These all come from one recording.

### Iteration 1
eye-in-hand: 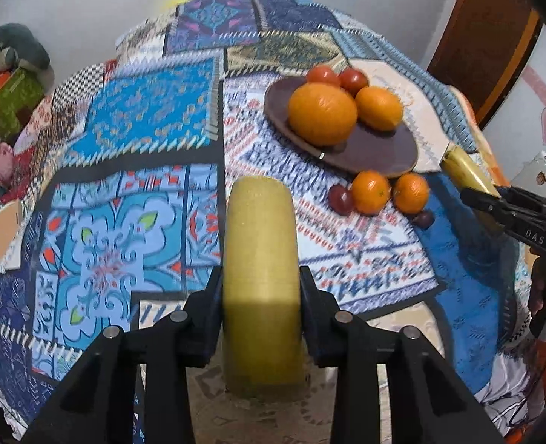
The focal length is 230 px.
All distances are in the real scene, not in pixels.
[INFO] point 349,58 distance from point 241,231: 17.8 inches.
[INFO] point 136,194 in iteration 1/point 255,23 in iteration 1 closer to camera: Point 136,194 in iteration 1.

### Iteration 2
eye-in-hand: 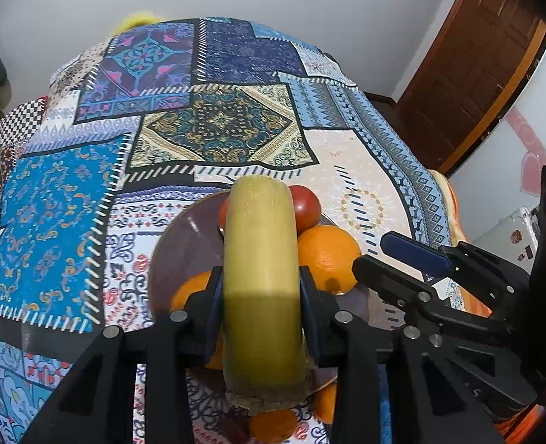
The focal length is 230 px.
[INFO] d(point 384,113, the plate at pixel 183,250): 82.9 inches.

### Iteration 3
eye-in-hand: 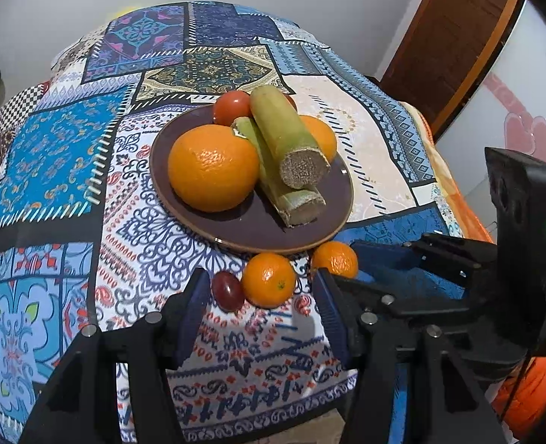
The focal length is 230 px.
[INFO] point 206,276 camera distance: 4.4 inches.
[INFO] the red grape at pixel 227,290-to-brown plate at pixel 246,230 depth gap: 1.4 inches.

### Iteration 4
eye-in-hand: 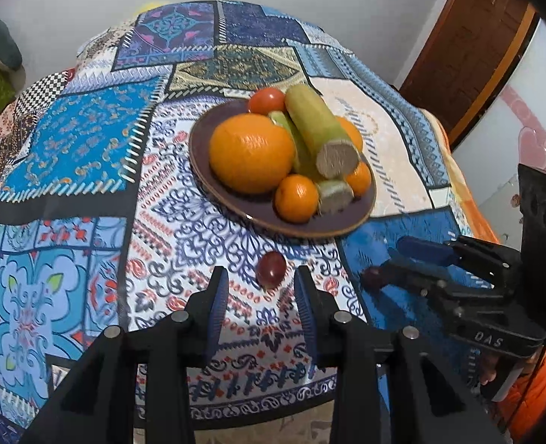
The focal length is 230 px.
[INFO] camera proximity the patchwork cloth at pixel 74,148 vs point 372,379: Point 372,379.

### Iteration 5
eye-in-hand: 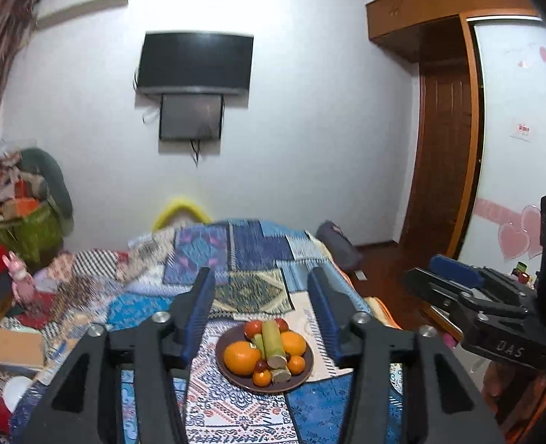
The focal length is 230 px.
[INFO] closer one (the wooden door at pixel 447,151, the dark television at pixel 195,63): The dark television.
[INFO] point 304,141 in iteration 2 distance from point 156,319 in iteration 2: 11.3 inches.

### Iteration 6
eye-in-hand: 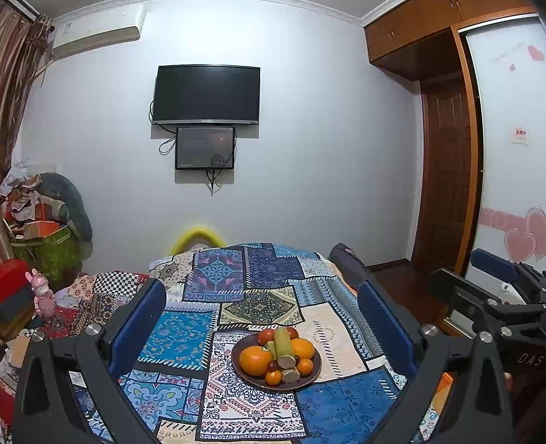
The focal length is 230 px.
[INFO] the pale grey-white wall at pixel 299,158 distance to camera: 66.1 inches.
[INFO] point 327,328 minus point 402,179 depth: -57.8 inches.
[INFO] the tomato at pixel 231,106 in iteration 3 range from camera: 7.9 inches.
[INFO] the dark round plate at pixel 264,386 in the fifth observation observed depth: 12.8 inches.
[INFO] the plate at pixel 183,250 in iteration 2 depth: 7.1 inches.
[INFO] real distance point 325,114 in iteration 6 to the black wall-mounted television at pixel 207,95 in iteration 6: 35.8 inches.
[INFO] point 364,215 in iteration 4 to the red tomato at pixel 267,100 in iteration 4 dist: 5.8 inches.
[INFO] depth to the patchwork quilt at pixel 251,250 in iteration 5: 30.7 inches.
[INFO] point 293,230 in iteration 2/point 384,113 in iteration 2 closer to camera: Point 293,230 in iteration 2.
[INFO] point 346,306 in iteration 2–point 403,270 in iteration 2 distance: 3.6 inches.
